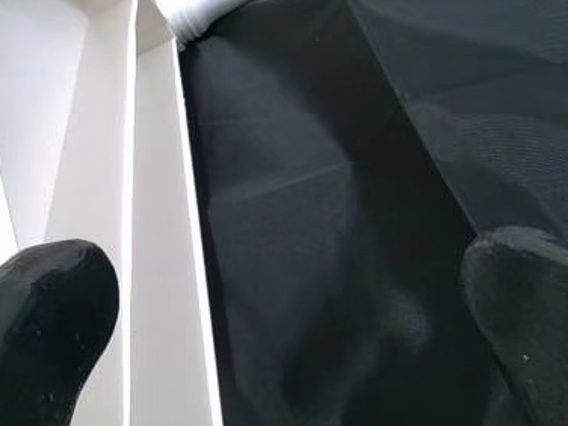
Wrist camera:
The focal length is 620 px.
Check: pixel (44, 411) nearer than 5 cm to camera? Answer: No
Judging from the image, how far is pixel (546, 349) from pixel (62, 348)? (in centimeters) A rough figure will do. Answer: 6 cm
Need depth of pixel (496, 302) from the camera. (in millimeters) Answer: 96 mm
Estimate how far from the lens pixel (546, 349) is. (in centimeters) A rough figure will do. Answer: 8 cm
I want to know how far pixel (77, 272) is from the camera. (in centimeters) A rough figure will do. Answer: 9 cm
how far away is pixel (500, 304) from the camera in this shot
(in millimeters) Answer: 95 mm
